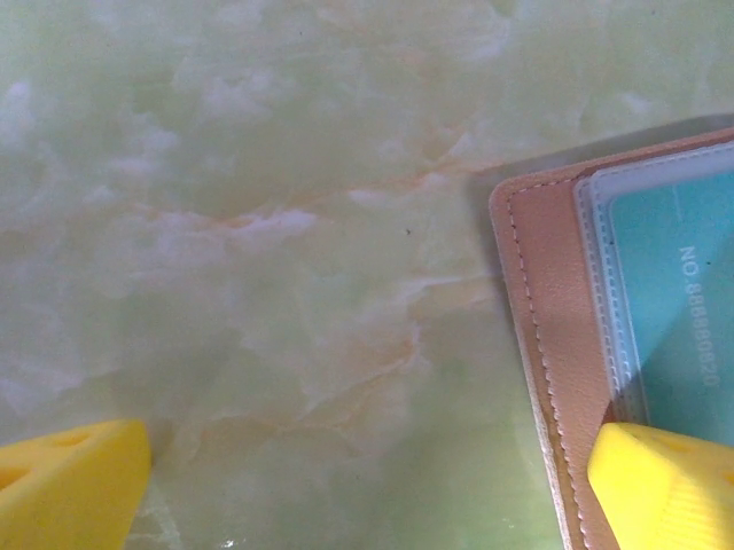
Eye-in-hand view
The spot at pixel (173, 212) sits 0.10 meters from the camera.
The spot at pixel (696, 64) lies at roughly 0.10 meters from the camera.
The camera is separated from the spot at pixel (536, 287) by 0.10 meters.
As the crow flies, the spot at pixel (173, 212) to the spot at pixel (216, 97) is 0.03 meters.
